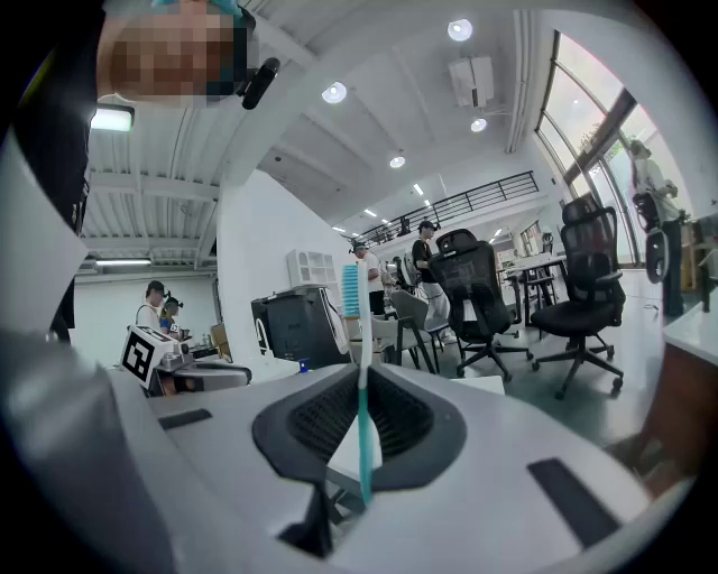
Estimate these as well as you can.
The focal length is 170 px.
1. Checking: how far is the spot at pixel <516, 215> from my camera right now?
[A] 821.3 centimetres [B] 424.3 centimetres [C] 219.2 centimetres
B
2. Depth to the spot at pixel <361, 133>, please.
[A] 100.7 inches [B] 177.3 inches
B
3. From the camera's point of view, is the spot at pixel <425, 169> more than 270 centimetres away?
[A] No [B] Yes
B
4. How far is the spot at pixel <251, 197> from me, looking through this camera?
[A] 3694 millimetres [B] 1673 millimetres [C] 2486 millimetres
C
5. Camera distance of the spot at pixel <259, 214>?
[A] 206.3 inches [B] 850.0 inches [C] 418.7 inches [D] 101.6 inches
D
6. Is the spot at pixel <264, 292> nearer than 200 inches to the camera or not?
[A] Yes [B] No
A
